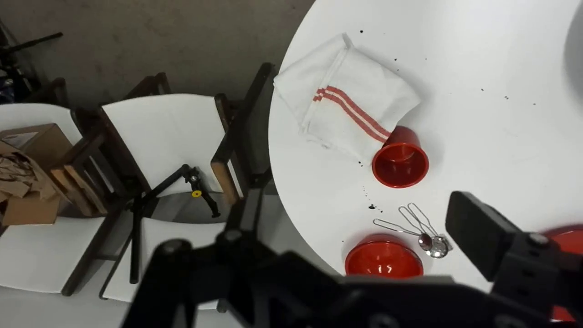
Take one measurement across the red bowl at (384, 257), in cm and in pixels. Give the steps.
Physical span ≈ 15.1 cm
Edges: (348, 253), (419, 258)
Apparent span = √((419 - 348)² + (258 - 253)²) = 71 px
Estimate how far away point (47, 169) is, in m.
1.19
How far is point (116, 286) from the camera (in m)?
1.20
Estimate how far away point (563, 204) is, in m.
0.63
